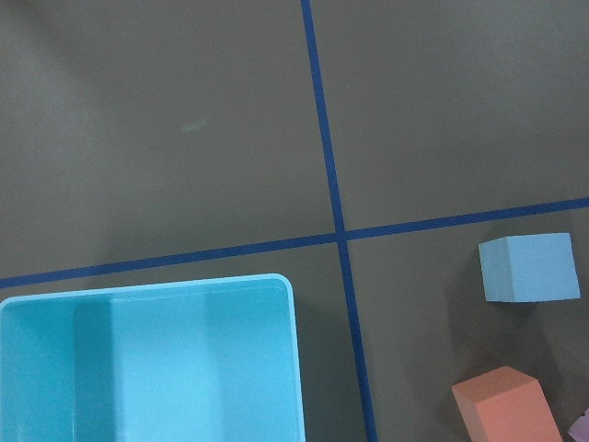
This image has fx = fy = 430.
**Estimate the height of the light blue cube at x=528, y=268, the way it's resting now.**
Around 5.9 cm.

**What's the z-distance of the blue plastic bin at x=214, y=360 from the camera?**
Around 43.5 cm.

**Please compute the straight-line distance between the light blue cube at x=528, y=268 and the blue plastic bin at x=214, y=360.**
Around 31.3 cm.

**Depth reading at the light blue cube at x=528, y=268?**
Around 38.7 cm.

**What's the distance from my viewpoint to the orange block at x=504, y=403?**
Around 37.1 cm.

